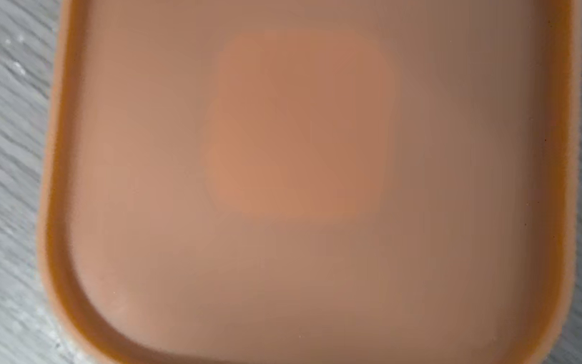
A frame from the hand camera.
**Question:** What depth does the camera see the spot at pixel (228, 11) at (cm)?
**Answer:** 10.1

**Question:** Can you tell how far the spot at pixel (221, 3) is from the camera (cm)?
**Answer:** 10.1

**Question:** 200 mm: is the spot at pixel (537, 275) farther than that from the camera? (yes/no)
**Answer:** no

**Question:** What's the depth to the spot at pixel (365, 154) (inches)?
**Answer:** 3.9

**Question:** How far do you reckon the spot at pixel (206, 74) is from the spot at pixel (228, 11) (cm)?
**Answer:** 1.3

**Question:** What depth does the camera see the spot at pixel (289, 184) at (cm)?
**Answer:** 9.8

